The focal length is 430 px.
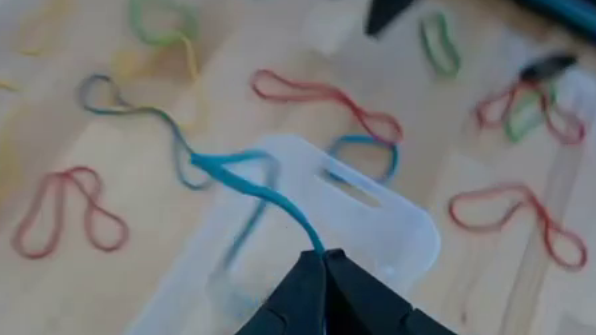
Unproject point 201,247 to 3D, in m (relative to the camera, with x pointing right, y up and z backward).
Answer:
(-0.076, -0.063, -0.330)

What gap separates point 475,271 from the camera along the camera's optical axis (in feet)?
1.212

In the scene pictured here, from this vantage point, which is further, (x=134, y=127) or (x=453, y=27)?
(x=453, y=27)

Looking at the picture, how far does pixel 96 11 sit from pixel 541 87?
445mm

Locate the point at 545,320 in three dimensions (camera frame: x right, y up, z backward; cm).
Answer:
(20.6, -12.9, -36.5)

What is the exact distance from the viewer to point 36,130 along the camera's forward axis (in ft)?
1.115

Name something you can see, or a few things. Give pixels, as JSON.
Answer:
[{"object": "blue rubber band", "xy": [300, 216]}]

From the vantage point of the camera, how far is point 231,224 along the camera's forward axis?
34.2 centimetres

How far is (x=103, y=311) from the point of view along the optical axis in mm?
297

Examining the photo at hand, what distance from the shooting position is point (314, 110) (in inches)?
15.77

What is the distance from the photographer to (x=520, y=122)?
0.442m

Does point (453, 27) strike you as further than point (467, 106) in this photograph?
Yes

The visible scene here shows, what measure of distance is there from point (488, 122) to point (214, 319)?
0.316m

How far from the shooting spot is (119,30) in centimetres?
39.2

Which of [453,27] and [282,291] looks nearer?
[282,291]

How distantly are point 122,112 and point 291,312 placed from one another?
0.334 meters

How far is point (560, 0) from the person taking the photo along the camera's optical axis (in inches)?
19.46

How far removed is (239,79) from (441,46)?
21.3cm
